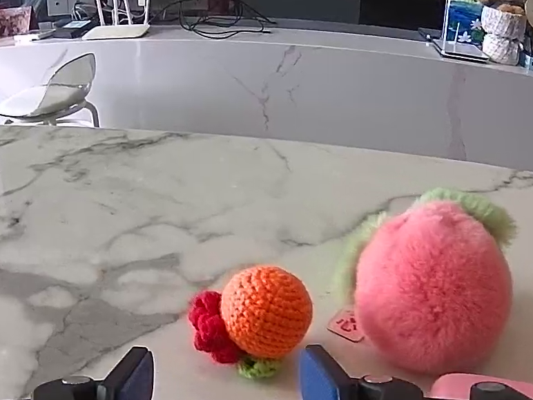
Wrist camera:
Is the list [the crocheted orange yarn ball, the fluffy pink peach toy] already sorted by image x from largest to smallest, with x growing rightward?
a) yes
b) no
b
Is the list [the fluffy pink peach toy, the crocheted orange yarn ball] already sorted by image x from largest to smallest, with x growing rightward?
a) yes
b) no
a
